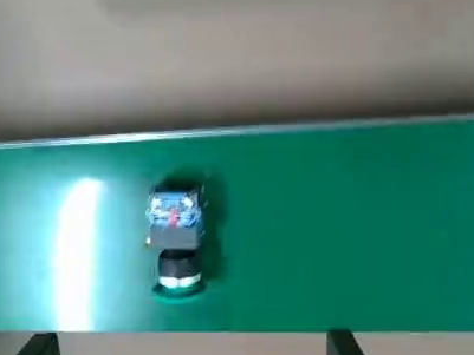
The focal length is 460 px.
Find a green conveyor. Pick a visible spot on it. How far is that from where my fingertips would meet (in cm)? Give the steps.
Where the fingertips would meet: pixel (197, 334), depth ≈ 15.6 cm
Green conveyor: pixel (455, 224), depth ≈ 30.4 cm
Forward = object depth - fingertip depth = 30.4 - 15.6 = 14.8 cm
Right of the fingertips ≈ 16.4 cm
Down from the fingertips ≈ -2.1 cm
Distance = sqrt(forward^2 + right^2 + down^2) = sqrt(14.8^2 + 16.4^2 + (-2.1)^2) = 22.2 cm
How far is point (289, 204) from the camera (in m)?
0.316
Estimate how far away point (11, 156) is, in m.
0.336
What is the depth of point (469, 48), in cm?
34.3
